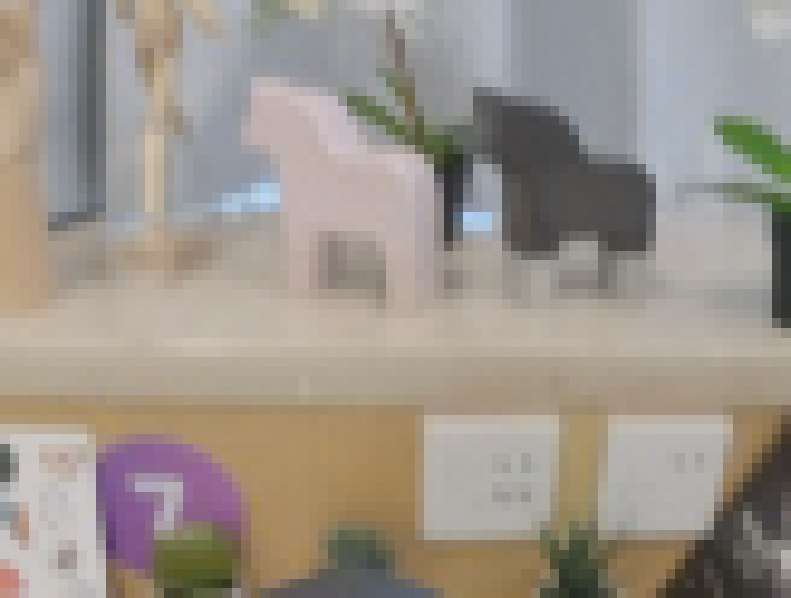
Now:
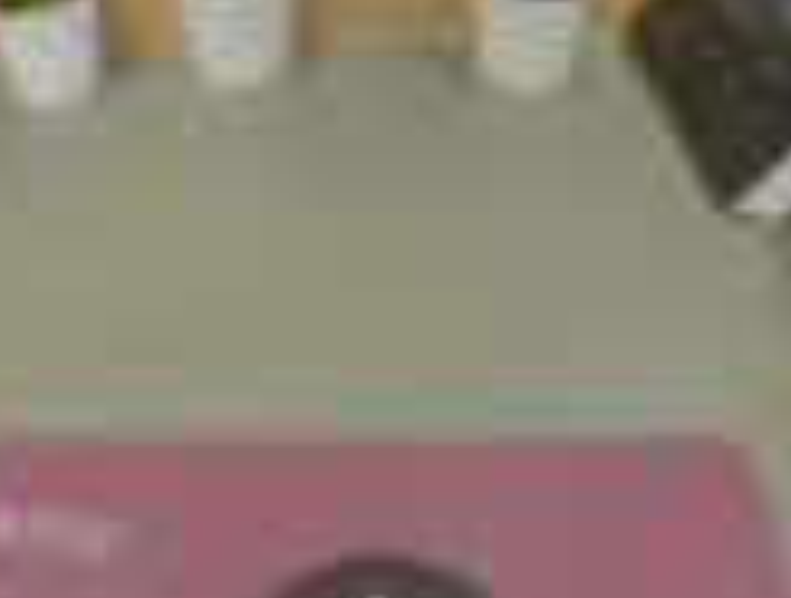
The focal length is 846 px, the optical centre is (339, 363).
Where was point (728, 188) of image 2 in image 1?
out of view
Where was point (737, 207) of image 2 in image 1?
out of view
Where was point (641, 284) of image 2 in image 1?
out of view
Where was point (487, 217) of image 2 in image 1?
out of view
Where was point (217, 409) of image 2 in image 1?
out of view
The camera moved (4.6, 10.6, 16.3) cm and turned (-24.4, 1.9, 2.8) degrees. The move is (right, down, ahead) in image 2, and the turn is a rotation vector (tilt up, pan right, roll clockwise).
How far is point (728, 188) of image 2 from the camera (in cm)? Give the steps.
Match in image 1: out of view, so can't triangulate
Estimated depth ≈ 34.0 cm
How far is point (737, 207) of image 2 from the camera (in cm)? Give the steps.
Match in image 1: out of view, so can't triangulate
Estimated depth ≈ 33.5 cm
